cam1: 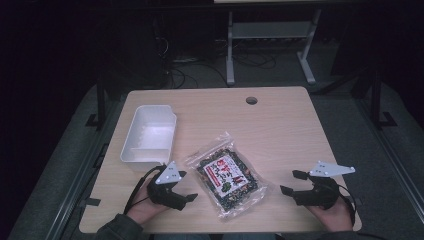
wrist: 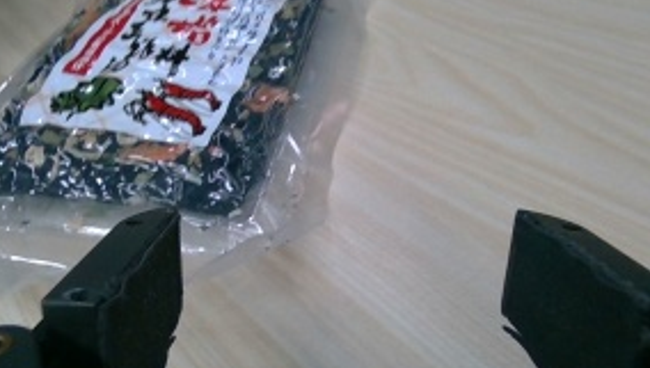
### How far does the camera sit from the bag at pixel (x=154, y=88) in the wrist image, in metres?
Looks like 0.226 meters.

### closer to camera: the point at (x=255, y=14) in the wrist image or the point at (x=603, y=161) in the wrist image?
Should be the point at (x=603, y=161) in the wrist image.

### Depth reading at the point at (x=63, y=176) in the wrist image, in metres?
It's about 0.201 meters away.

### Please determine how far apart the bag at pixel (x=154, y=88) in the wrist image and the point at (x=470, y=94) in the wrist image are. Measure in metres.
~0.142 meters

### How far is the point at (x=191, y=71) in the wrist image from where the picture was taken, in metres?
Maybe 0.232 meters.

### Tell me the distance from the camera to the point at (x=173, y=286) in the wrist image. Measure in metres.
0.092 meters from the camera.

